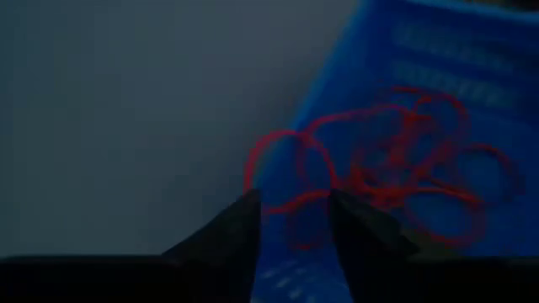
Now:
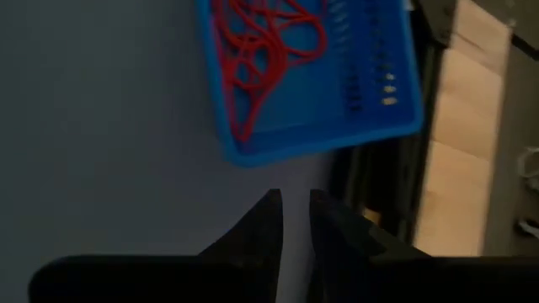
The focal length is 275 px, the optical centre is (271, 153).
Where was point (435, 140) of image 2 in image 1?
out of view
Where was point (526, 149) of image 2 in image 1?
out of view
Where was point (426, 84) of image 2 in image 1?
out of view
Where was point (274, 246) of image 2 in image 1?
on the gripper
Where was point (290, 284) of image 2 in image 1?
out of view
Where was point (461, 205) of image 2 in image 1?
out of view
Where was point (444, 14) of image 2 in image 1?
out of view
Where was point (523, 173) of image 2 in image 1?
out of view
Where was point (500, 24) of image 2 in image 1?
out of view
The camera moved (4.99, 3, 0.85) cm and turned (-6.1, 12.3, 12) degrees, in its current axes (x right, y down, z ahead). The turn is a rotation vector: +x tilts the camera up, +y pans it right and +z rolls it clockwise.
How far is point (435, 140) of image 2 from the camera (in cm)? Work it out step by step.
Match in image 1: out of view, so can't triangulate
Depth ≈ 24.9 cm
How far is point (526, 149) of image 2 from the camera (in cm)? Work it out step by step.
Match in image 1: out of view, so can't triangulate
Depth ≈ 174.2 cm
